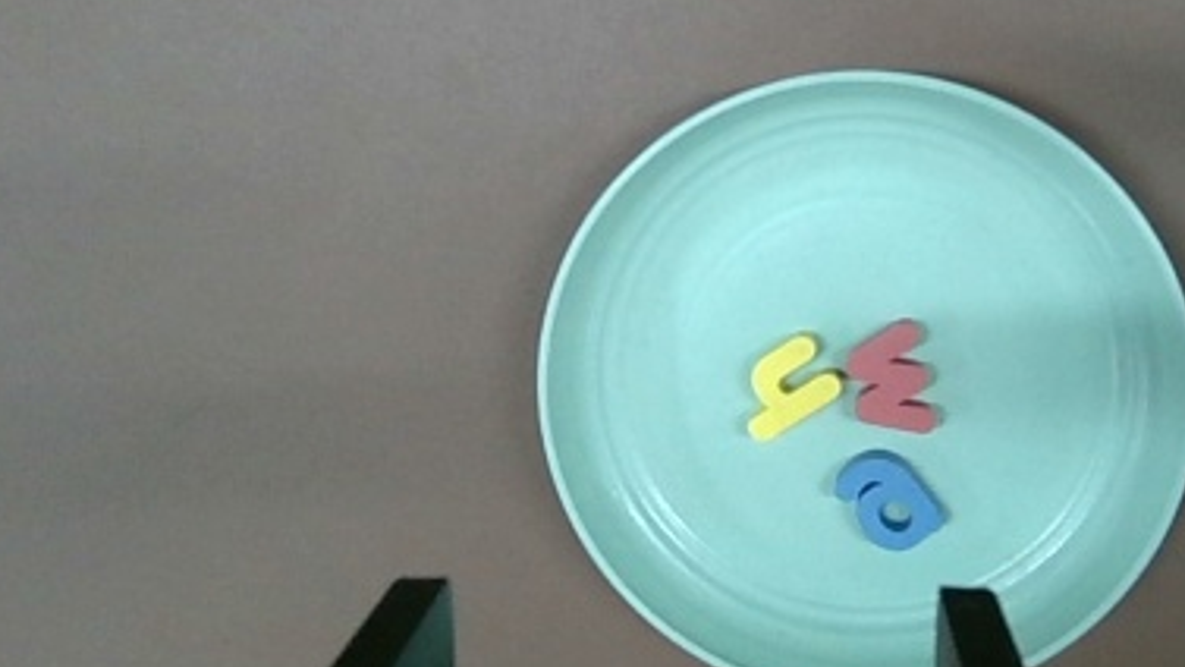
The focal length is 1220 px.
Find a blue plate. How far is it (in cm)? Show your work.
Location: (840, 202)
Edges: (560, 487), (1178, 281)
Size in the image = sqrt((1178 - 560)^2 + (487 - 281)^2) = 651 px
Physical size: about 19.9 cm
Distance from the camera = focal length * physical size / size in the image = 1220 * 19.9 / 651 = 37.3 cm
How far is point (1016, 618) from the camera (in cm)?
38.6
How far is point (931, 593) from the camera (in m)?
0.397
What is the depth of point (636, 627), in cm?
41.7
